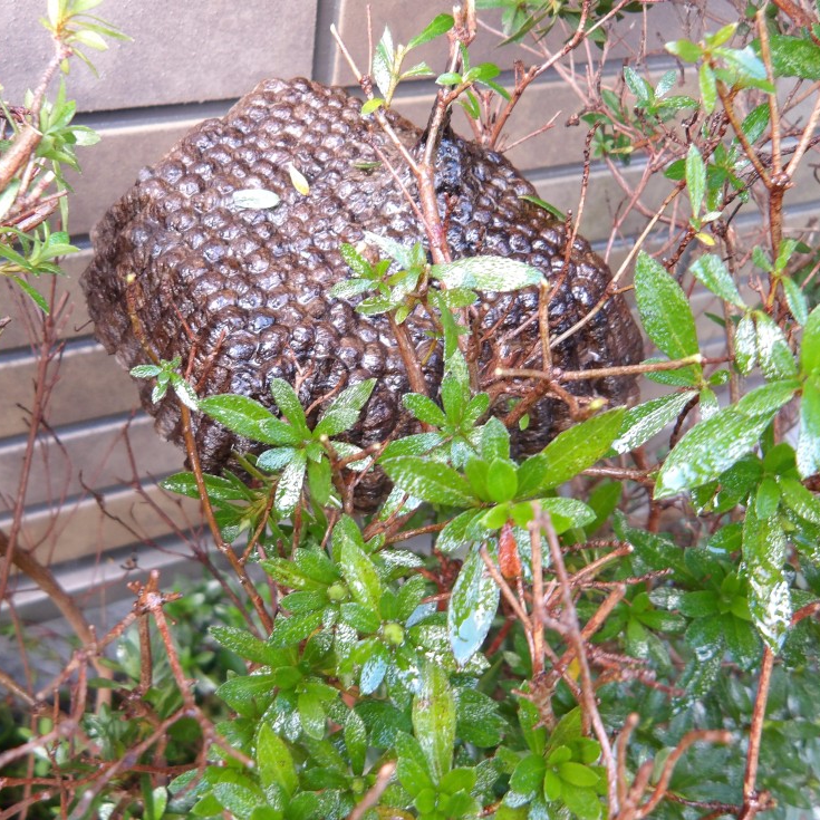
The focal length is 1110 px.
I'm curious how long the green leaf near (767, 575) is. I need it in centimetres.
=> 4.4cm
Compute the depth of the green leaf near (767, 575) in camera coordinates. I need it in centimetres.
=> 31.8cm
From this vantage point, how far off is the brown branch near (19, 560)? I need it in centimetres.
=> 49.3cm
